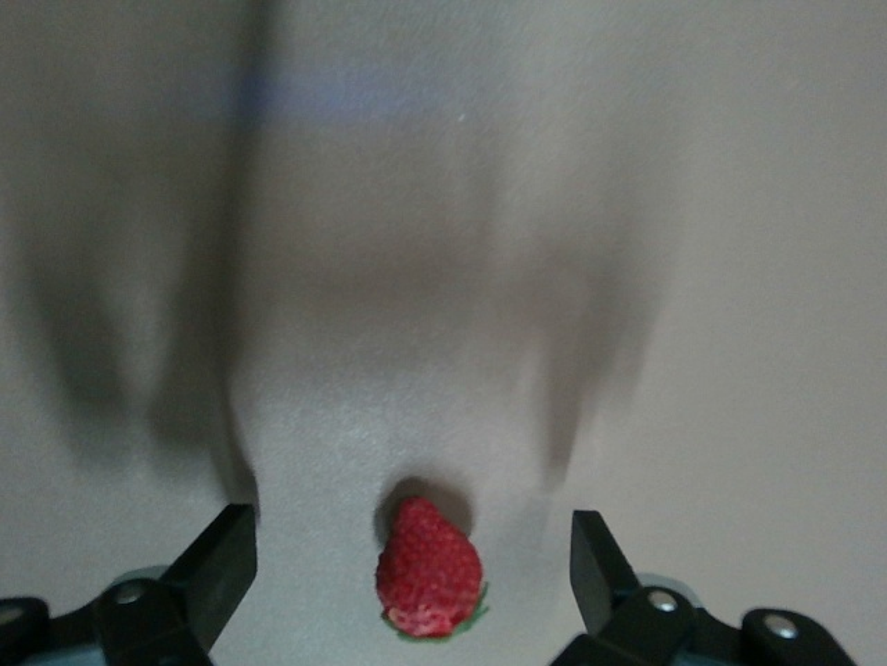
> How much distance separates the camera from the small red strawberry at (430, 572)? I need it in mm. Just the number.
137
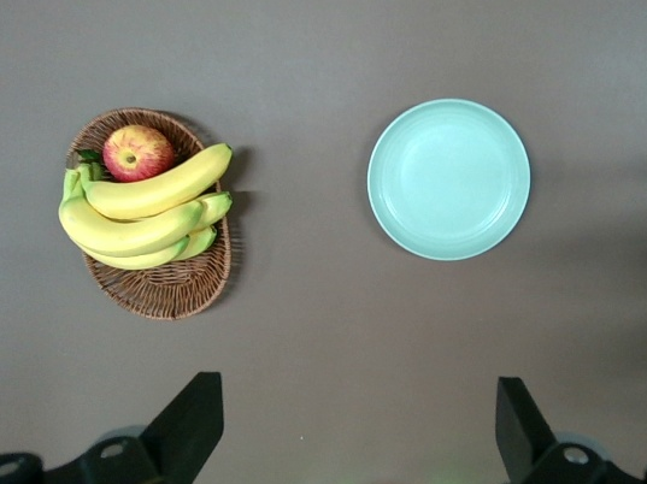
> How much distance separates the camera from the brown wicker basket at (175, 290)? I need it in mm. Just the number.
645
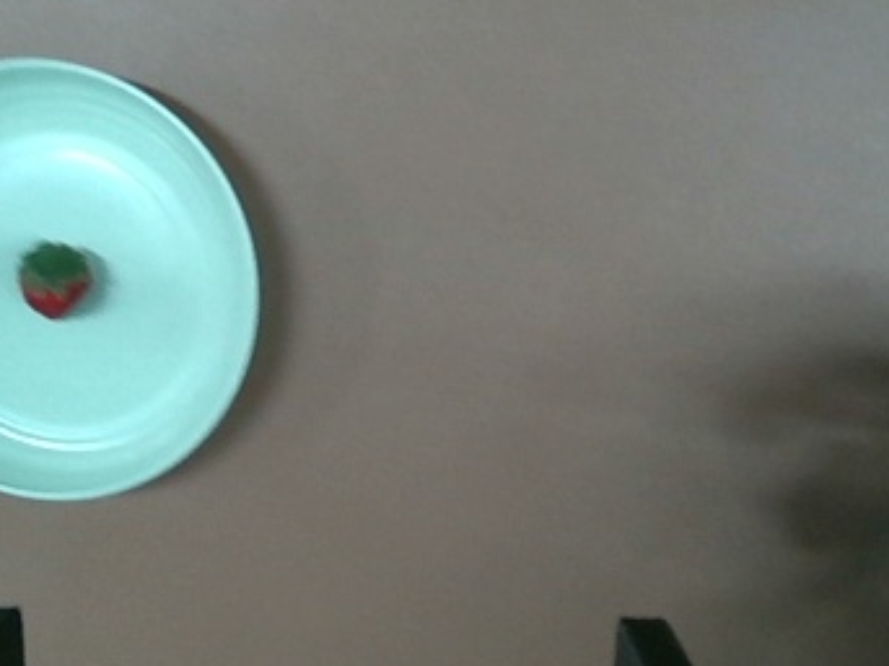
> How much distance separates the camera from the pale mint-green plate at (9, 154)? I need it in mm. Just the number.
459
